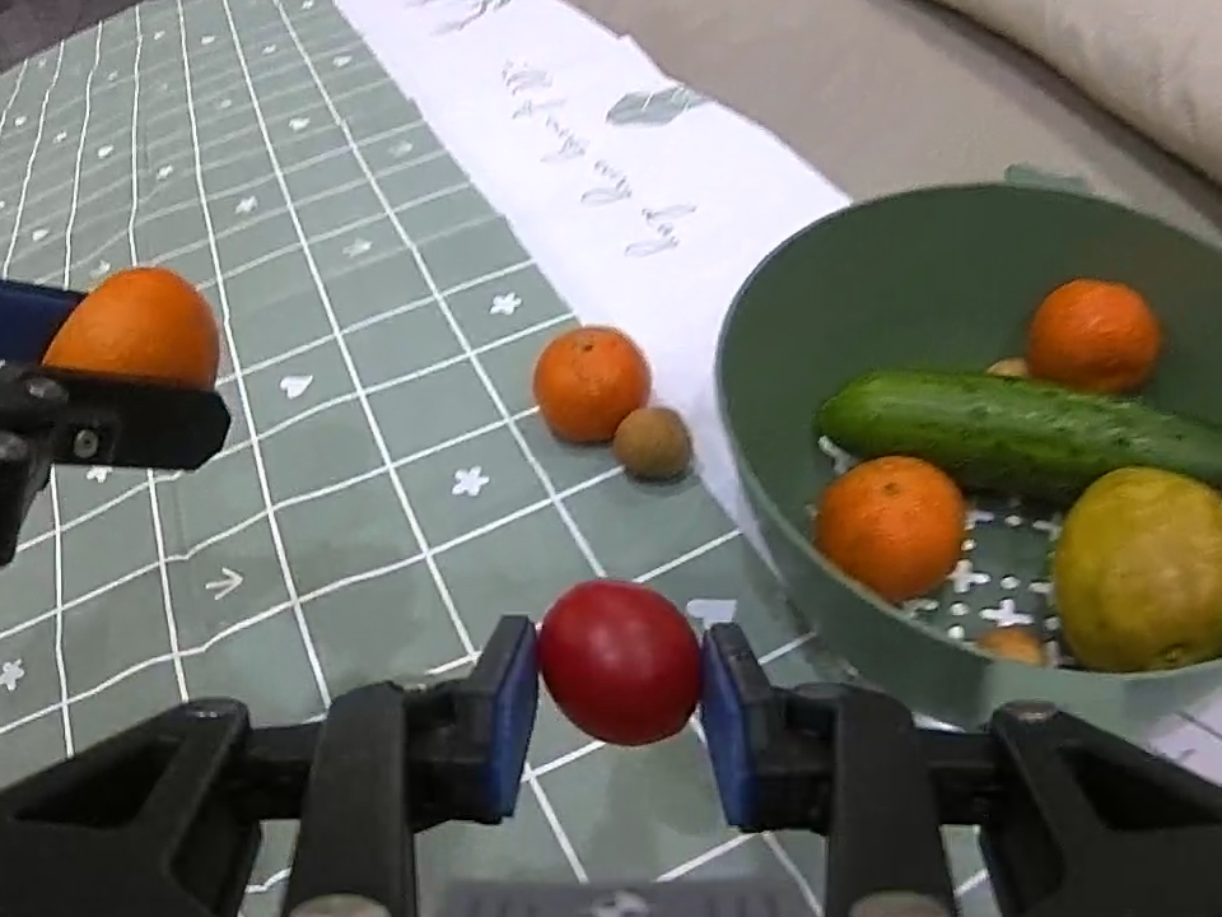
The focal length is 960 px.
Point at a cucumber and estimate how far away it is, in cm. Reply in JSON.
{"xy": [1039, 437], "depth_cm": 28.3}
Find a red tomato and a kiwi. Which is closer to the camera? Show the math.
Red tomato: at (621, 660), depth ≈ 13.1 cm
Kiwi: at (653, 443), depth ≈ 32.9 cm
Compare the depths: 13.1 < 32.9
Answer: red tomato
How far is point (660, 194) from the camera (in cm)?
48.3
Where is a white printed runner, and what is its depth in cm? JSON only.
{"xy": [638, 173], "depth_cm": 49.9}
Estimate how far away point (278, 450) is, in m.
0.376
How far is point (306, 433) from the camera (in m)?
0.381
